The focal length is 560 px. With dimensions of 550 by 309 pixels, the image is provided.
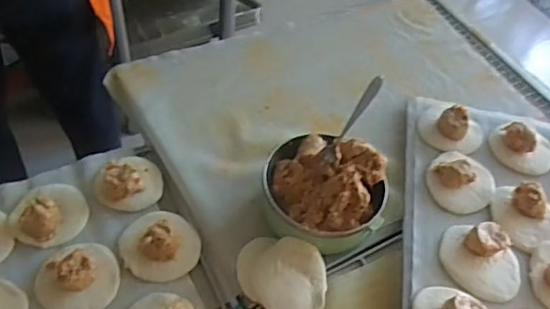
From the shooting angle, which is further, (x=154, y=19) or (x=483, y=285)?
(x=154, y=19)

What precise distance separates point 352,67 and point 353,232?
12.87 inches

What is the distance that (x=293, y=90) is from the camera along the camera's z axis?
835mm

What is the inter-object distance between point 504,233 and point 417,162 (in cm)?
14.6

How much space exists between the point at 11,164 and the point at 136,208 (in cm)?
83.1

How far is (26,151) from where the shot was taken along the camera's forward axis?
1.388 meters

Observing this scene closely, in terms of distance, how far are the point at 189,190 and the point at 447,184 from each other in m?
0.329

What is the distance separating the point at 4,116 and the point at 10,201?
27.90 inches

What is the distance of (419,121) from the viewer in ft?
2.586

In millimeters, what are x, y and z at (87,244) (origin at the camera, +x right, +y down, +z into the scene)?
(-214, 103, 632)

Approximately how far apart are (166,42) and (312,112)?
1.445 m

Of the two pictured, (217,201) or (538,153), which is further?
(538,153)

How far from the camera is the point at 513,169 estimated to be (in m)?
0.748

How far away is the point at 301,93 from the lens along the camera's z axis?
2.738ft

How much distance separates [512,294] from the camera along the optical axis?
63.5cm

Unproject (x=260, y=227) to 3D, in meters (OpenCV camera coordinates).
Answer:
(-0.017, 0.088, 0.671)

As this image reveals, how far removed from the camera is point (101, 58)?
118.4cm

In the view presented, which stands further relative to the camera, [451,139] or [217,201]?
[451,139]

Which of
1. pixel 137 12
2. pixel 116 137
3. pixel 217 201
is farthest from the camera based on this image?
pixel 137 12

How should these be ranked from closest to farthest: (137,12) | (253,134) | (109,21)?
(253,134), (109,21), (137,12)

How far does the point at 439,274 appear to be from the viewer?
25.03 inches

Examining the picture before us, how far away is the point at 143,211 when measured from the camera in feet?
2.246

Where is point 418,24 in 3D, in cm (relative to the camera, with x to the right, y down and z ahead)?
(25.2, -22.8, 97.2)
